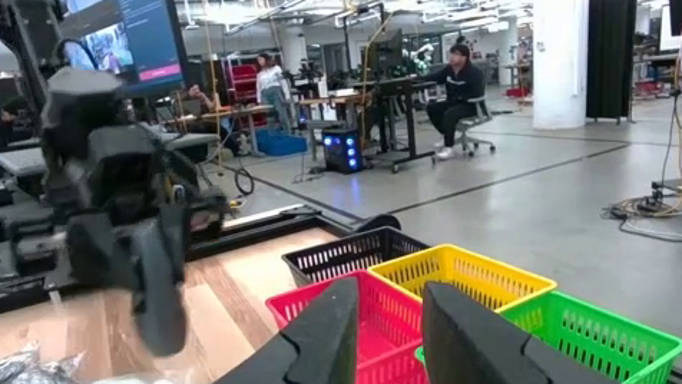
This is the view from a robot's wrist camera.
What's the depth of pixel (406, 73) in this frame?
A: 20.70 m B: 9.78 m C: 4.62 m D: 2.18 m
C
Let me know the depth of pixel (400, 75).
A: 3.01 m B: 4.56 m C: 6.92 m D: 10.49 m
B
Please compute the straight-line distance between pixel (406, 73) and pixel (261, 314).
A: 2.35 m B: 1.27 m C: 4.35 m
C
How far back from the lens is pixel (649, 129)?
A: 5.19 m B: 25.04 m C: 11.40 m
A
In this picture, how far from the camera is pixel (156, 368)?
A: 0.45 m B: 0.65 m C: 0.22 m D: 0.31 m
A
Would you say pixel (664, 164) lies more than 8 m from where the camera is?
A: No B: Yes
A
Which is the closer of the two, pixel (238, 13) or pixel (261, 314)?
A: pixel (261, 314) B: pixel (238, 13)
A
